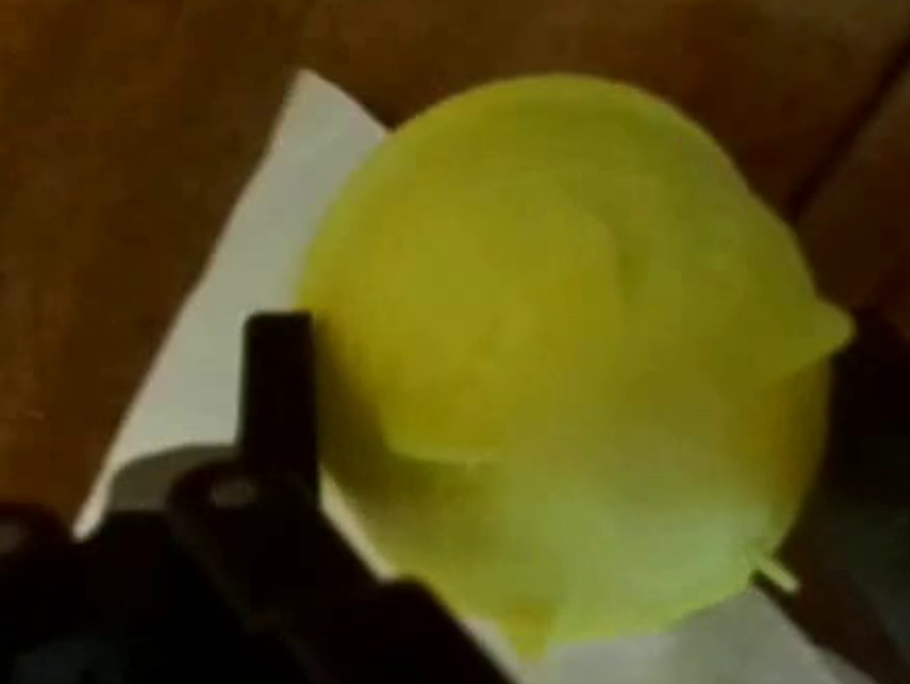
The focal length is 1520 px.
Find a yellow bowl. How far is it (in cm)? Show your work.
Position in the image: (564, 356)
Edge pixels: (515, 78), (643, 635)
Span in pixels = √((643 - 515)² + (635 - 78)²) = 572 px
Actual span ≈ 5.7 cm
Depth = focal length · actual span / span in pixels = 1520 · 5.7 / 572 = 15.1 cm
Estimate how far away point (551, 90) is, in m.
0.159
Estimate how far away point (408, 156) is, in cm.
15.6
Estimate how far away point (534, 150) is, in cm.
15.0
